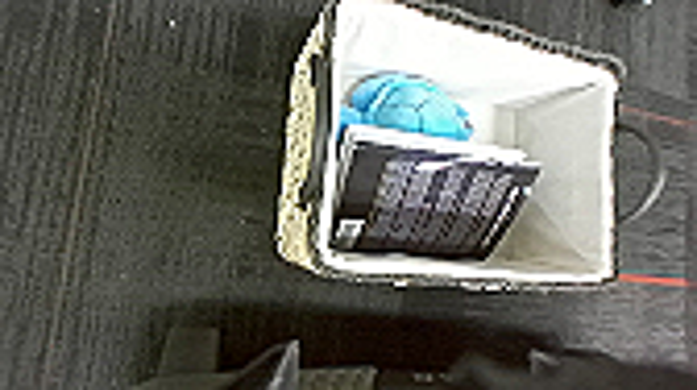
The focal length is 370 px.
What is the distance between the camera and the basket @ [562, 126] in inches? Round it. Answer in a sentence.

In camera coordinates, the basket @ [562, 126] has a depth of 21 inches.

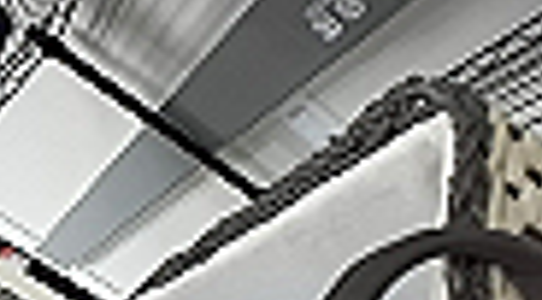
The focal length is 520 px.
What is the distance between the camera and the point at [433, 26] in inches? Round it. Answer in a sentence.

In camera coordinates, the point at [433, 26] has a depth of 26 inches.

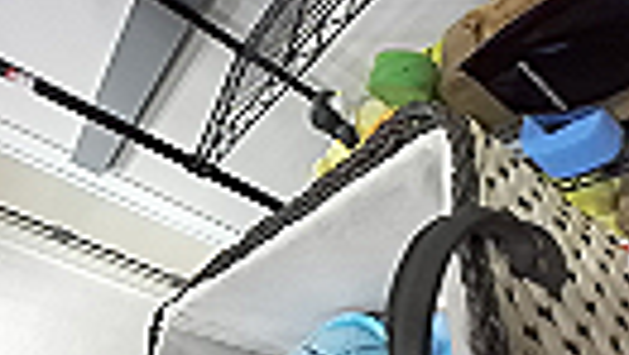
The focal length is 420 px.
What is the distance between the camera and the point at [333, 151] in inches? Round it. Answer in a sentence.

In camera coordinates, the point at [333, 151] has a depth of 39 inches.

